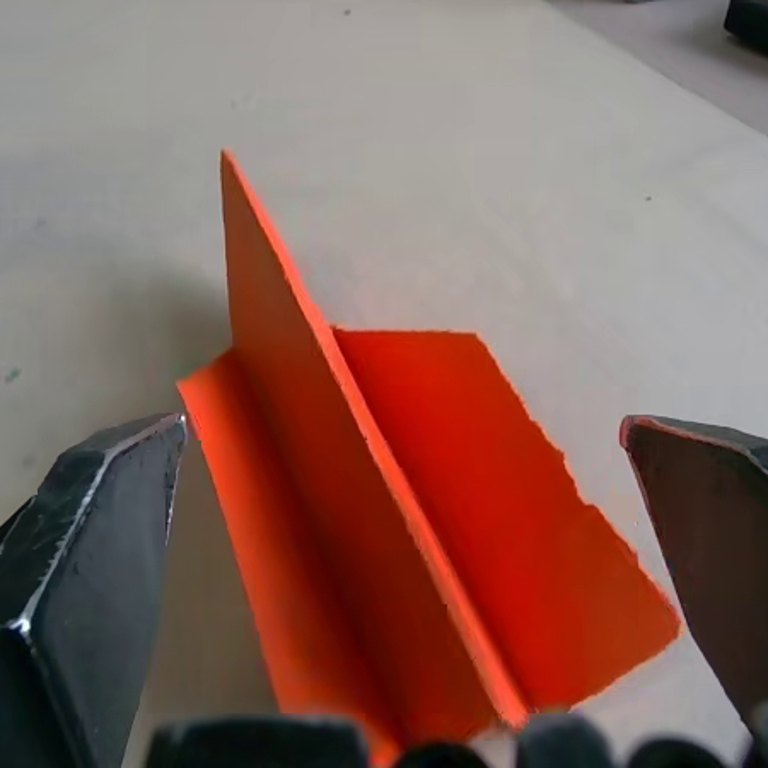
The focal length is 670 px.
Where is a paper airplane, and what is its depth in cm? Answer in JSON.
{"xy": [439, 587], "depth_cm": 10.0}
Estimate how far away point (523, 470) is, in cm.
12.8
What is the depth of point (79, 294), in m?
0.20
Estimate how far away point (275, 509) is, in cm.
14.1
